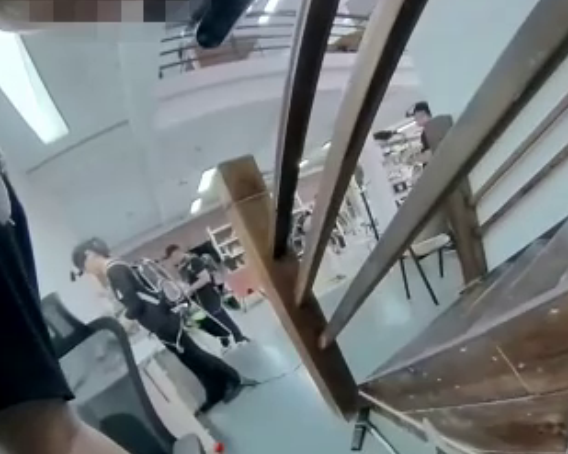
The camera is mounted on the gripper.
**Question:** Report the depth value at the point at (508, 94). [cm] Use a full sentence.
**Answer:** From the lens, the point at (508, 94) is about 25.8 centimeters away.

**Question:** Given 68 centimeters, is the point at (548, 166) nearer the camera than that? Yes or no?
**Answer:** No

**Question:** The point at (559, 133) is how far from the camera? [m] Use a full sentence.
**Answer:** From the lens, the point at (559, 133) is about 1.128 meters away.

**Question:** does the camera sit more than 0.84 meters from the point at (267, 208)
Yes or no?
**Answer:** Yes

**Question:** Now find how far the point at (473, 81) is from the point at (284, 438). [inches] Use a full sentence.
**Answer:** The point at (284, 438) and the point at (473, 81) sit about 99.1 inches from each other.

